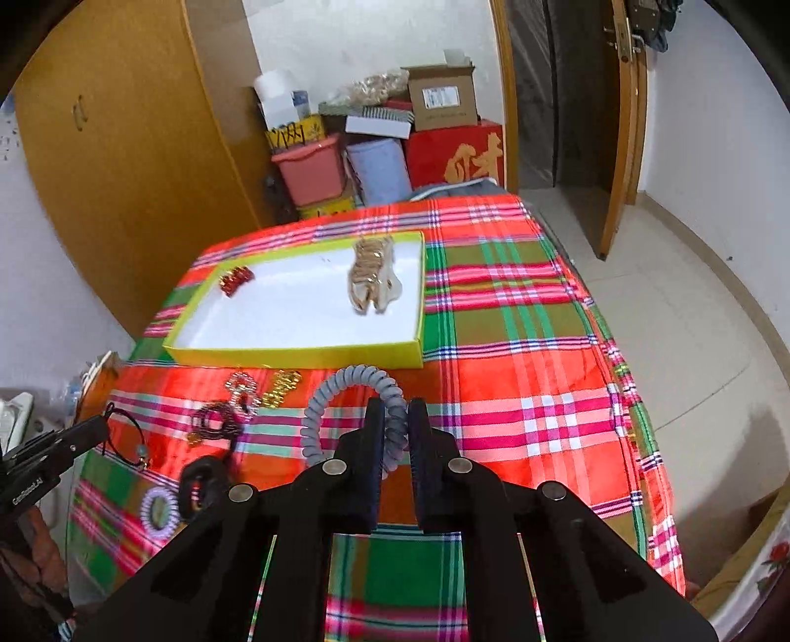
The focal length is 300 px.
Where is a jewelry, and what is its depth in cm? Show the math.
Pixel: (374, 282)
Endpoints: (348, 276), (394, 274)
Span in pixels = √((394 − 348)² + (276 − 274)²) = 46 px
Physical span ≈ 4.0 cm
Distance from the camera = focal length × physical span / span in pixels = 300 × 4.0 / 46 = 26.1 cm
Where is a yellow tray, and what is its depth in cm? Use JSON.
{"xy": [297, 317], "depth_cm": 30.0}
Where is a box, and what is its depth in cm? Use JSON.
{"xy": [456, 154], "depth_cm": 99.8}
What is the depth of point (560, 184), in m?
1.513
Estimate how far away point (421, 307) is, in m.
0.242
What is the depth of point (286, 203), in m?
0.912
